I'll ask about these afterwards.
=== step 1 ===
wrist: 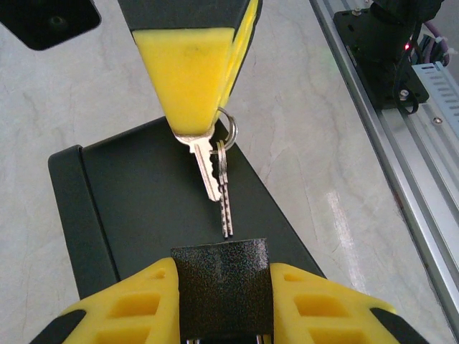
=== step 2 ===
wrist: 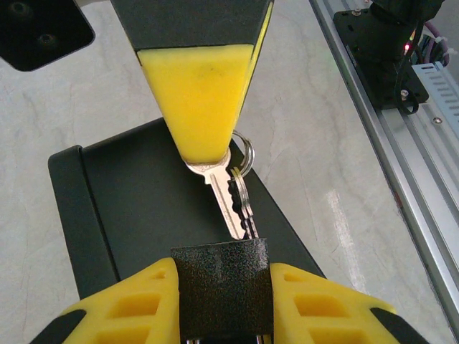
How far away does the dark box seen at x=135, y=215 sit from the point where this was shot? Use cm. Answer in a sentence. Seen from the camera, the dark box seen at x=135, y=215 lies at a depth of 12.0 centimetres.
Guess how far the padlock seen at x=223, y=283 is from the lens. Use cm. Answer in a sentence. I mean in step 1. The range from the camera to the padlock seen at x=223, y=283 is 8.4 centimetres.
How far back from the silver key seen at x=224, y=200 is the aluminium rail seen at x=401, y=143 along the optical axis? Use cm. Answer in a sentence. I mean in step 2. The extra depth of the aluminium rail seen at x=401, y=143 over the silver key seen at x=224, y=200 is 24.0 centimetres.
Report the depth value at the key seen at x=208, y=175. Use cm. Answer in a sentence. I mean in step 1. The key seen at x=208, y=175 is at a depth of 10.5 centimetres.
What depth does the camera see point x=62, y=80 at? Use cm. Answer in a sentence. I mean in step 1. The estimated depth of point x=62, y=80 from the camera is 41.6 centimetres.
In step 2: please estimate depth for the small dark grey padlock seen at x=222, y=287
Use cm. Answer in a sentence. Along the camera's viewing axis, the small dark grey padlock seen at x=222, y=287 is 8.4 centimetres out.
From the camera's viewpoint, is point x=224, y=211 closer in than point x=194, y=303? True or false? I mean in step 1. False
